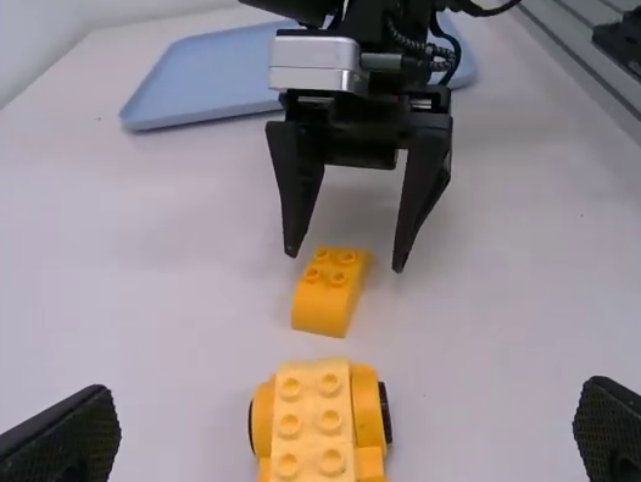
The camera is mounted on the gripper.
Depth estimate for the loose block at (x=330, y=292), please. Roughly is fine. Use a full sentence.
Measured from the camera, the loose block at (x=330, y=292) is 26 centimeters away.
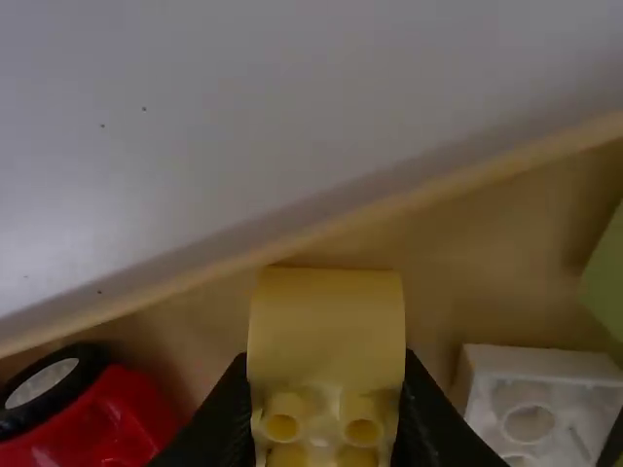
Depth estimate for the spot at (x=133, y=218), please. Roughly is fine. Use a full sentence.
Measured from the camera, the spot at (x=133, y=218) is 9 centimeters away.
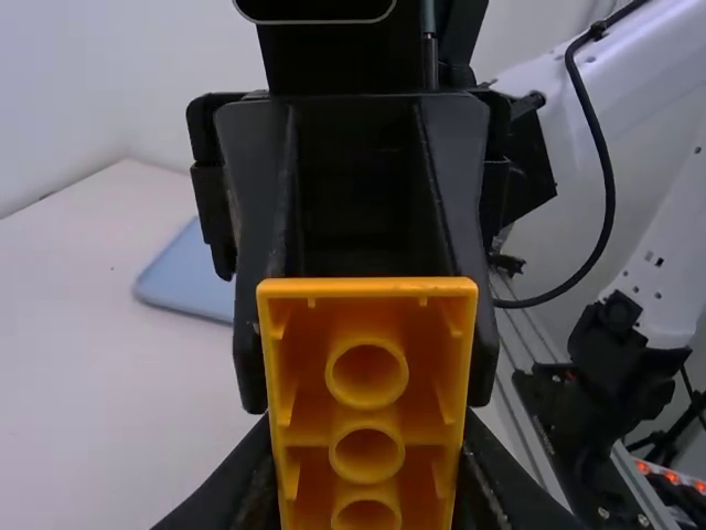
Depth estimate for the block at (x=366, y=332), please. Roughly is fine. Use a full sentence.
Measured from the camera, the block at (x=366, y=332) is 7 centimeters away.
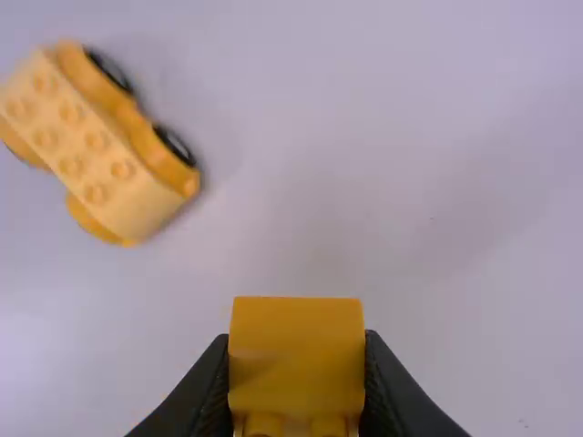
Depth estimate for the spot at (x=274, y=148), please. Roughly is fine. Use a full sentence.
Measured from the camera, the spot at (x=274, y=148) is 20 centimeters away.
